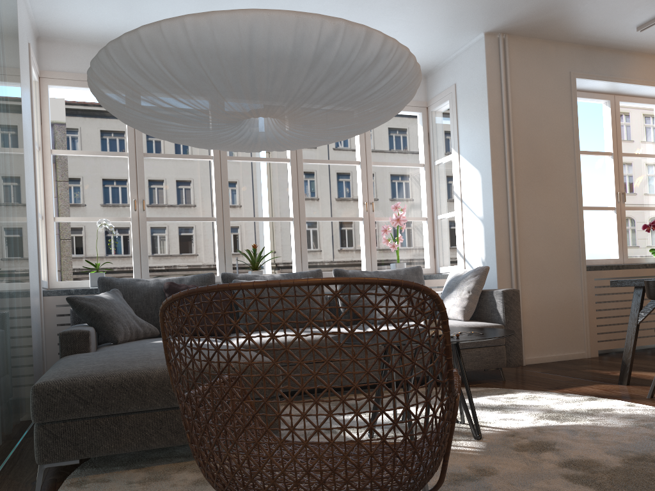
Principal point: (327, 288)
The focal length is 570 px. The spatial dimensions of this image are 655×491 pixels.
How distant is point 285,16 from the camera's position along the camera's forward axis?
1890 millimetres

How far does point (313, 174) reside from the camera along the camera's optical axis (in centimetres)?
5525

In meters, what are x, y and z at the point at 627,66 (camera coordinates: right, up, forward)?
(2.79, 2.06, 5.26)

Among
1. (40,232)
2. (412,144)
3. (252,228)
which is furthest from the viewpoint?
(252,228)

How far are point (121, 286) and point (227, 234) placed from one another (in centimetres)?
116

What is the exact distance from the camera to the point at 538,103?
4891 millimetres

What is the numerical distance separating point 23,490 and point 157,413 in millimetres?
549

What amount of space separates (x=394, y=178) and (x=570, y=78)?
1980 inches

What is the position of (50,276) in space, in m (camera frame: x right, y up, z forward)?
(-2.15, 0.09, 4.38)

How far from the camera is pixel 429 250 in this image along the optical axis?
5559 millimetres

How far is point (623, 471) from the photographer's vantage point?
1.99 m

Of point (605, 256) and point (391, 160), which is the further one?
point (391, 160)

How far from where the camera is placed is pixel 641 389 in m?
3.46

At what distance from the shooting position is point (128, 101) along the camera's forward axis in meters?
2.30

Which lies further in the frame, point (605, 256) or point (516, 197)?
point (605, 256)

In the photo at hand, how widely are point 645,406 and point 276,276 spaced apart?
264 centimetres

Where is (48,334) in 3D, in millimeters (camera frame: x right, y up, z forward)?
(-2017, -337, 4087)

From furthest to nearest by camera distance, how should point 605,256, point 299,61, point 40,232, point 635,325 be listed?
1. point 605,256
2. point 40,232
3. point 635,325
4. point 299,61

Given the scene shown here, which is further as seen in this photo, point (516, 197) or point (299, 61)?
point (516, 197)

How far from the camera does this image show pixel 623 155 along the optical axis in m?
5.55

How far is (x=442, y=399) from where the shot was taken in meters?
1.24

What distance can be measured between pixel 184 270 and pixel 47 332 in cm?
5547

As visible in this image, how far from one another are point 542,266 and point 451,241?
46.2 metres
